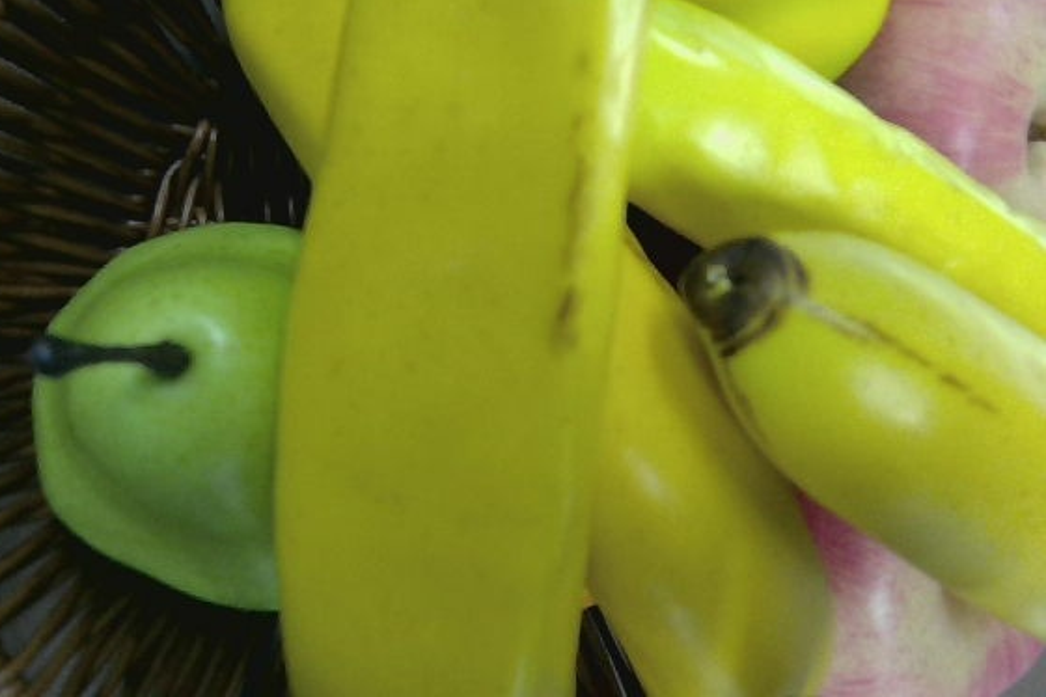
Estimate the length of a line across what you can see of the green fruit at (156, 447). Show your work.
True size ~ 5.7 cm
Endpoints: (149, 577), (169, 234)
Size in the image = sqrt((169 - 149)**2 + (577 - 234)**2) = 344 px
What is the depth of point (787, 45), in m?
0.17
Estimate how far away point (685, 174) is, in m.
0.14
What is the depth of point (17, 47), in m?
0.16
